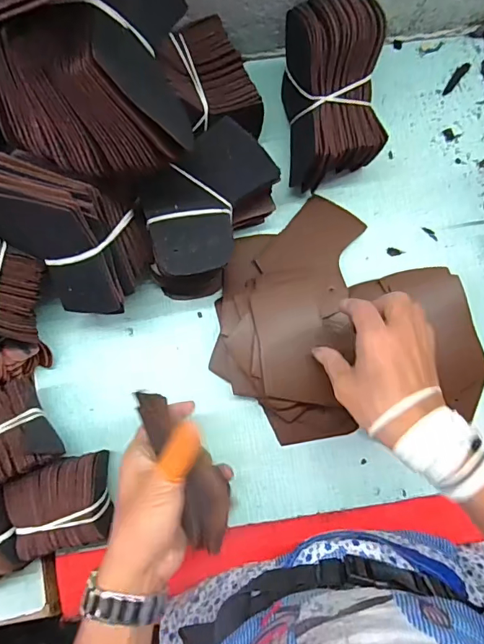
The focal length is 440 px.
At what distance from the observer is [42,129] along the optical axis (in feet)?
0.99

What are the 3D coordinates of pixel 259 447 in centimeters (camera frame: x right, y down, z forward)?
(1.9, 12.8, 45.5)

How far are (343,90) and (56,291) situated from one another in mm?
315

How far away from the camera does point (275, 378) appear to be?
1.370 ft

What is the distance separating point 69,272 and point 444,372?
365 millimetres

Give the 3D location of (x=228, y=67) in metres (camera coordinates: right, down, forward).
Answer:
(-0.012, -0.234, 0.404)

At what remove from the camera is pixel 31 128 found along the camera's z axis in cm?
30.6

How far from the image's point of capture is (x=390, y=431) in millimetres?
318

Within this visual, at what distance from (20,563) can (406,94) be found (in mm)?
608

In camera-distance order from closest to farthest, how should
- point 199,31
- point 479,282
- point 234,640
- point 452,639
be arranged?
point 452,639, point 234,640, point 199,31, point 479,282

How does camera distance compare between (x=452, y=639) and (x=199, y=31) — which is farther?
(x=199, y=31)

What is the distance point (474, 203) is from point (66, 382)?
468 mm

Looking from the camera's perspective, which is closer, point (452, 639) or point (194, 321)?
point (452, 639)

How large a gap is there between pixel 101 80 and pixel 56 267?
16.2 centimetres

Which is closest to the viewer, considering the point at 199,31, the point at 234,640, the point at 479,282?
the point at 234,640

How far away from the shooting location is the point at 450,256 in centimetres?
47.0

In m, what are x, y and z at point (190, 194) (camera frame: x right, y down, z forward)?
(-0.044, -0.110, 0.382)

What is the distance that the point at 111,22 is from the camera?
28.4cm

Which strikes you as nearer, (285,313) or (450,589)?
(450,589)

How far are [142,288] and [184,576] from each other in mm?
294

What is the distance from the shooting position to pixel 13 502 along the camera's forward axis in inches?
15.75

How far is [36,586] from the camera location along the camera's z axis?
1.485ft

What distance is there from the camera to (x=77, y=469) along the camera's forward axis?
1.328 ft
